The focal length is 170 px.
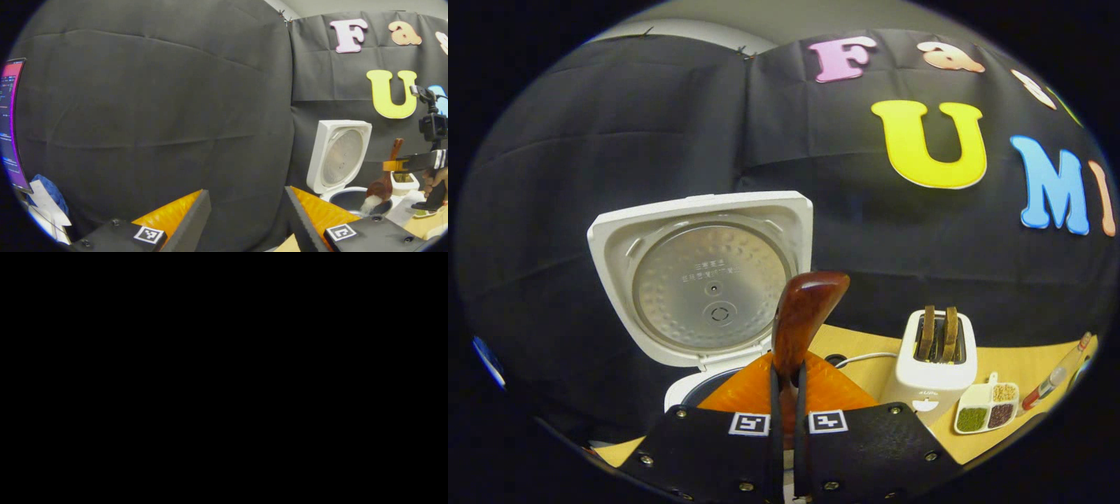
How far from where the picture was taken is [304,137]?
978 millimetres

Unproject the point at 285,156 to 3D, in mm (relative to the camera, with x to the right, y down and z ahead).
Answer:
(414, 236, 1060)

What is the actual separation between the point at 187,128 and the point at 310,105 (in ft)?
2.614

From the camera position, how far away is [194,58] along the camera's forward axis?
62.7 centimetres

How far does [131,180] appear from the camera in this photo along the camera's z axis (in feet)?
1.648

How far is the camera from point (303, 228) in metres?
0.079

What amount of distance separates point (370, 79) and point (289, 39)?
2.466ft

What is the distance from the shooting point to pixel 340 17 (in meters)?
0.759

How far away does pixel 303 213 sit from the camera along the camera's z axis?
9.3 centimetres

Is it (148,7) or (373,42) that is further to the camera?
(373,42)

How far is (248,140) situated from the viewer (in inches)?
33.76

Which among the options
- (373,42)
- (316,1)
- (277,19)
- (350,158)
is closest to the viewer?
(350,158)

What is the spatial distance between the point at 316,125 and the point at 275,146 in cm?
30.4

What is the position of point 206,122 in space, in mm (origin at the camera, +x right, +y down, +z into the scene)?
(-73, -16, 692)

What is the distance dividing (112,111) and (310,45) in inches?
50.77

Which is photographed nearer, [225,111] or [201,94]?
[201,94]

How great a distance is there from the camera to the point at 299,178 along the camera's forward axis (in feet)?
3.160

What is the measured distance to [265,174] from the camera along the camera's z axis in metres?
0.942

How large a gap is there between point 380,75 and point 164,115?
1154 mm

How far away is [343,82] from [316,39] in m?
0.460

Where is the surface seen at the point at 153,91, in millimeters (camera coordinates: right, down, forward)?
(-250, -133, 536)

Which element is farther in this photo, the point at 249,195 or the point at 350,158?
the point at 249,195

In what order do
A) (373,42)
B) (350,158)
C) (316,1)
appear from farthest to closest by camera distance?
(316,1), (373,42), (350,158)
